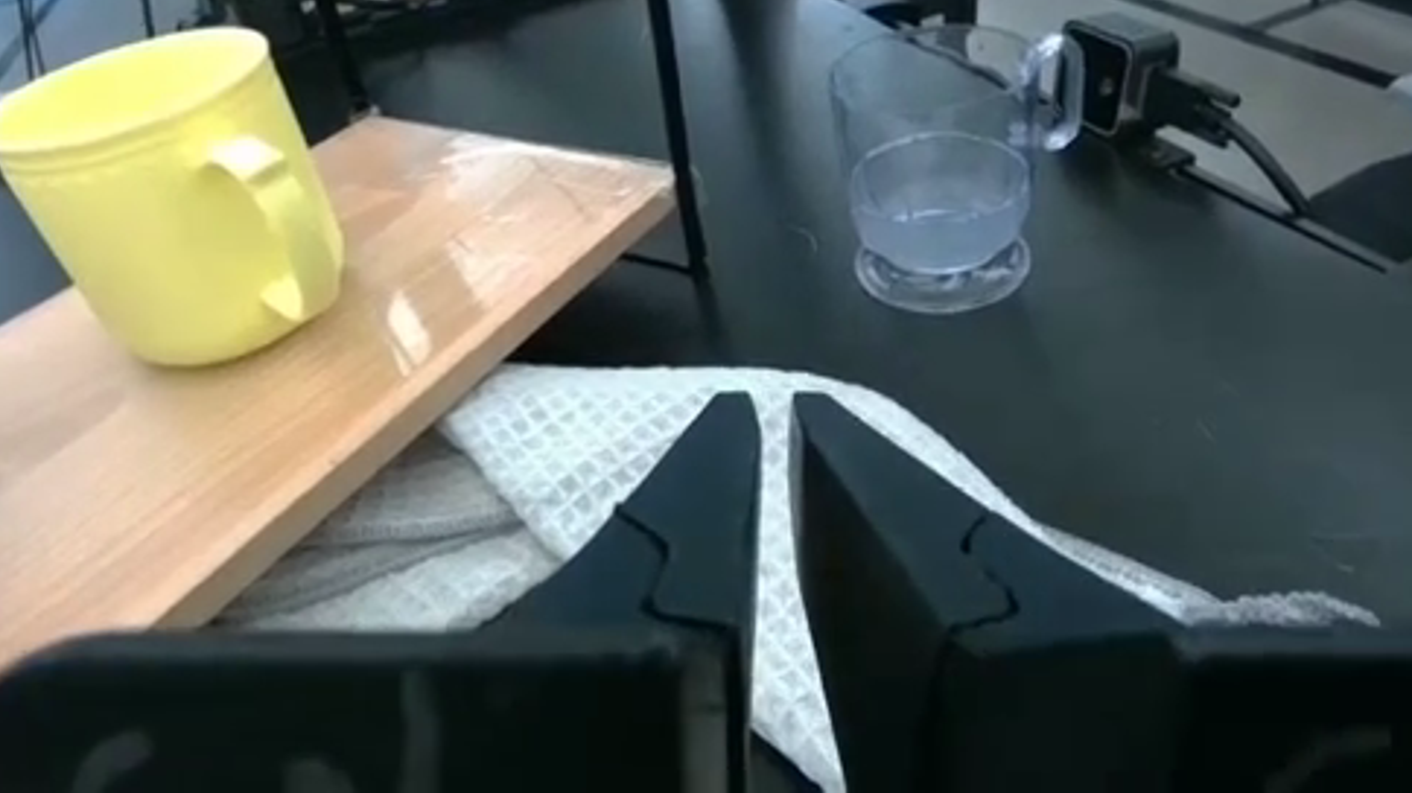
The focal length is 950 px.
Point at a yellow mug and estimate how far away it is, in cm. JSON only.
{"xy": [144, 147], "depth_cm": 26.3}
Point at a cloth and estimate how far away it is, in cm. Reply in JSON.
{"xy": [558, 432], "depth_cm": 29.1}
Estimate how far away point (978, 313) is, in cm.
34.2
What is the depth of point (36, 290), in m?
0.480
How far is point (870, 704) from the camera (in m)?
0.075
